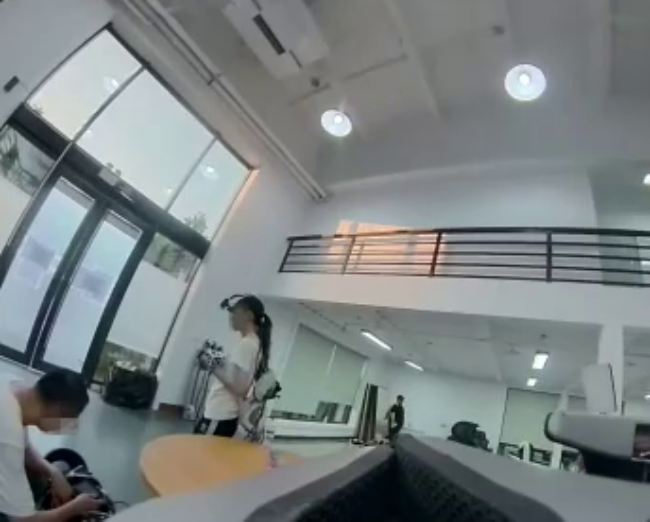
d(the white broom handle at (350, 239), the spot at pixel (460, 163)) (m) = White broom handle not visible
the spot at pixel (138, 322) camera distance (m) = 3.76
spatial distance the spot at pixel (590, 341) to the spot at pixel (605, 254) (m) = 1.25
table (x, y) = (208, 464)
